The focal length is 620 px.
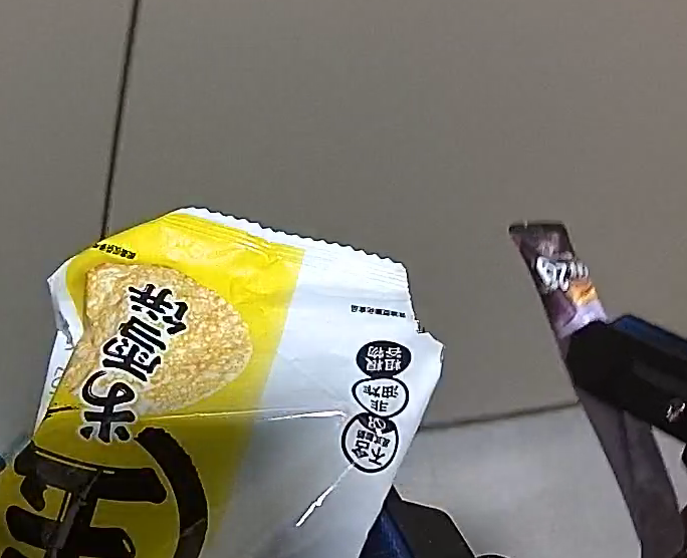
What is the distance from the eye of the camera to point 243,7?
17.9cm

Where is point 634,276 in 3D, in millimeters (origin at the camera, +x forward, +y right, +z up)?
(450, 233, 4)

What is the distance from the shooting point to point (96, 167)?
0.708 ft

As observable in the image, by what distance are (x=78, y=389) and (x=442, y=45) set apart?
180mm

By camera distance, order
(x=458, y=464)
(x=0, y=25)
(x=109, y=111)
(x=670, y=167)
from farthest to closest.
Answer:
(x=458, y=464) → (x=670, y=167) → (x=109, y=111) → (x=0, y=25)

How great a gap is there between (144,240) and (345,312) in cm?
4.3

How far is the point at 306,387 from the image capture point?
101 mm

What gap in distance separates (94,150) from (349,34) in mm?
100

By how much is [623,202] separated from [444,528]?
0.31 meters

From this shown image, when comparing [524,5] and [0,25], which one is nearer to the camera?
[0,25]

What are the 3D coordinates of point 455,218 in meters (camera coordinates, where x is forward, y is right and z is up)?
(0.314, 0.058, 0.031)

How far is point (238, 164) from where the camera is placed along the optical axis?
23.9 cm

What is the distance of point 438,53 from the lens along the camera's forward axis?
0.22 meters

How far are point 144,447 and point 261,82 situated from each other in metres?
0.15

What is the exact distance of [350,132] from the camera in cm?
24.1

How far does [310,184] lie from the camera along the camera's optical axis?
0.855 ft

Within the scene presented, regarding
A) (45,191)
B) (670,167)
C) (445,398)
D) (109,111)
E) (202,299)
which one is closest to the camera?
(202,299)

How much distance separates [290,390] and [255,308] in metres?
0.02

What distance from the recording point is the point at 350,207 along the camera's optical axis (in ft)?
0.93

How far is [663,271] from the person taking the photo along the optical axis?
0.46 meters

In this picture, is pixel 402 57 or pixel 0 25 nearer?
pixel 0 25

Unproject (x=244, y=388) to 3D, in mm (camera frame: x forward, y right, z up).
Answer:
(98, -16, -18)

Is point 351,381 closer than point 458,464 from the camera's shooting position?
Yes
